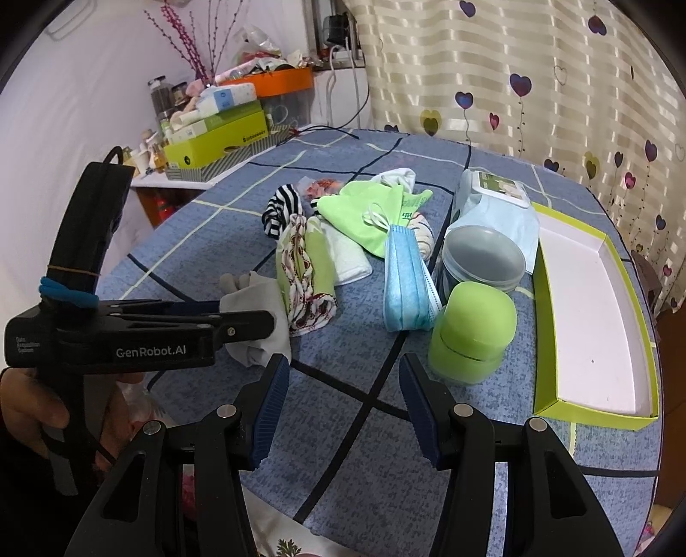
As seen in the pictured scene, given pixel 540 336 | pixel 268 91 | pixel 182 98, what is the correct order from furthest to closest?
pixel 182 98, pixel 268 91, pixel 540 336

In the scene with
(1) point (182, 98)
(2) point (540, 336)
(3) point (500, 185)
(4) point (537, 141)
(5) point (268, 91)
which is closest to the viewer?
(2) point (540, 336)

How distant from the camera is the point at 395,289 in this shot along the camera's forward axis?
0.630 ft

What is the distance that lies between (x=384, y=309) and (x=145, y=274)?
322 mm

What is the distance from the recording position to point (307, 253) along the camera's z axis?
217 millimetres

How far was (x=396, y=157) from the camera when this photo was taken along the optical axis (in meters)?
0.46

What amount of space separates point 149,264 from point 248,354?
0.856ft

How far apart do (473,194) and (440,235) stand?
0.07 metres

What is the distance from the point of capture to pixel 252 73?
1.790 ft

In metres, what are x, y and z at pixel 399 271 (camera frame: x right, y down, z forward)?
(0.043, -0.015, 0.193)

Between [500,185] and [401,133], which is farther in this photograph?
[401,133]

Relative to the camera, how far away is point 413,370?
10.0 centimetres

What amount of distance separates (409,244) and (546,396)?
0.530ft

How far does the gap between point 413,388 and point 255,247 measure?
0.26 m

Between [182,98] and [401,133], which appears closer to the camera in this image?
[401,133]

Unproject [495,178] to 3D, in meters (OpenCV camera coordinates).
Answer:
(0.182, -0.134, 0.254)

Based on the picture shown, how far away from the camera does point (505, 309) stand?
5.63 inches

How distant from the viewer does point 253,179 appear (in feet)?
1.47

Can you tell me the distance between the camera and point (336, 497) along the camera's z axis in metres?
0.13

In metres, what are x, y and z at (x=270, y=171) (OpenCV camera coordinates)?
(-0.139, -0.232, 0.462)

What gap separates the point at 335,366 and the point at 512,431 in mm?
142

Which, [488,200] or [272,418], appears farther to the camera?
[488,200]

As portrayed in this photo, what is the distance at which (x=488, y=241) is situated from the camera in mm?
190
